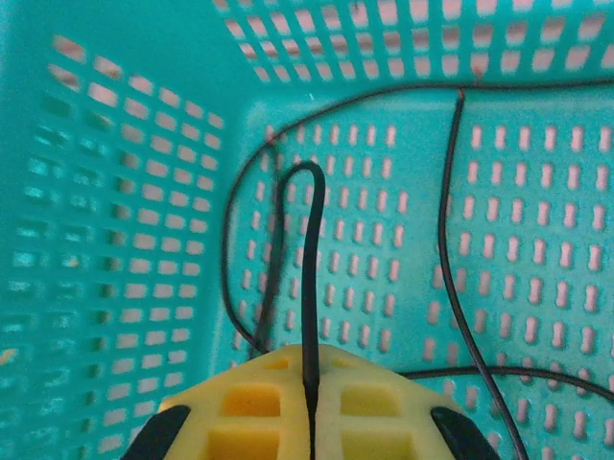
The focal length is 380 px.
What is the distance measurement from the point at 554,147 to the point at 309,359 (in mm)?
131

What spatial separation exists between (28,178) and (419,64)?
0.149 meters

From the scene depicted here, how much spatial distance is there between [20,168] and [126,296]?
0.062m

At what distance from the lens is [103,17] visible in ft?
0.427

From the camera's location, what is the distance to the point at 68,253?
0.135 m

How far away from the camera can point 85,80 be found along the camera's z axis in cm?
13.3

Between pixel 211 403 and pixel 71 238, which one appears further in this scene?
pixel 71 238

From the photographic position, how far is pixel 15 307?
0.123 m

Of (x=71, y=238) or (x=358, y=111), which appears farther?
(x=358, y=111)

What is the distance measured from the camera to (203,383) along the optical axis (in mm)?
72

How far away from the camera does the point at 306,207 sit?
180 millimetres

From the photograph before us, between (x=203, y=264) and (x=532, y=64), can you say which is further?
(x=203, y=264)

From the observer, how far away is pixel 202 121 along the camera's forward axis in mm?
178

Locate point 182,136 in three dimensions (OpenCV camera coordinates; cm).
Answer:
(-5.5, -4.2, 17.0)

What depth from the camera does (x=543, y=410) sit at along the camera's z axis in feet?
0.448

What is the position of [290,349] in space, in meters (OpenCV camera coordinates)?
(-0.003, 0.028, 0.087)
